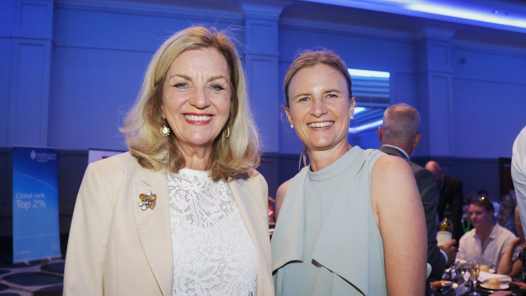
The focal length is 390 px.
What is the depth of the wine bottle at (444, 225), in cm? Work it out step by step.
Edges: (446, 204), (444, 244)
Physical size ≈ 32.1 cm
Size in pixels = √((446 − 444)² + (244 − 204)²) = 40 px
Depth = focal length × physical size / size in pixels = 390 × 32.1 / 40 = 313.0 cm
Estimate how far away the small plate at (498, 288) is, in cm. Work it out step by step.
Edges: (479, 286), (509, 286)
Physical size ≈ 20.5 cm
Size in pixels = 509 − 479 = 30 px
Depth = focal length × physical size / size in pixels = 390 × 20.5 / 30 = 266.5 cm
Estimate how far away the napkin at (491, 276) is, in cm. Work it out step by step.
Edges: (478, 275), (511, 280)
Physical size ≈ 24.3 cm
Size in pixels = √((511 − 478)² + (280 − 275)²) = 33 px
Depth = focal length × physical size / size in pixels = 390 × 24.3 / 33 = 287.2 cm
